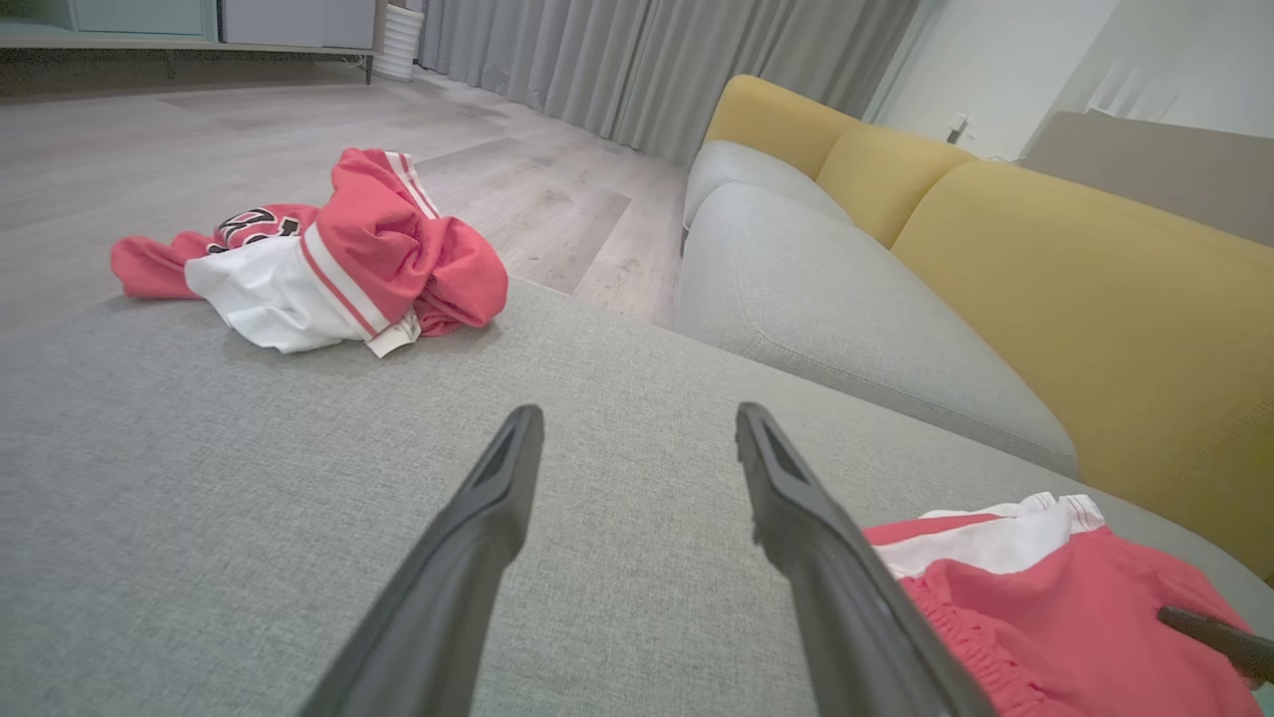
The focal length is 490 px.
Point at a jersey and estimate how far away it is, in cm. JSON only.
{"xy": [329, 249], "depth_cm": 25.4}
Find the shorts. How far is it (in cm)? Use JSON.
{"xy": [1054, 617], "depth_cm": 24.4}
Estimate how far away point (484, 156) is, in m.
2.034
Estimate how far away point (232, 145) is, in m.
1.339
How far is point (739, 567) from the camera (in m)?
0.241
